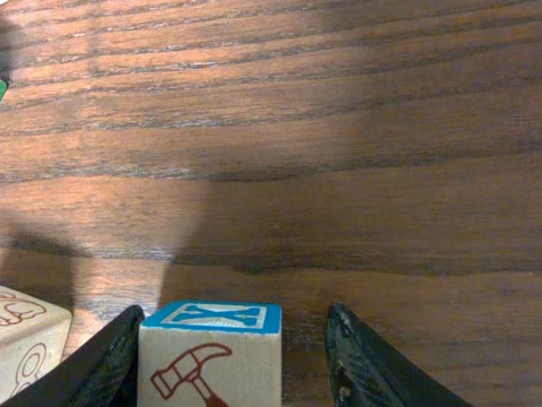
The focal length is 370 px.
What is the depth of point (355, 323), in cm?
8.0
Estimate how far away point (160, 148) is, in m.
0.11
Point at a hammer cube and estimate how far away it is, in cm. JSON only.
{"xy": [208, 339], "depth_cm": 7.5}
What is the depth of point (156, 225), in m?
0.11
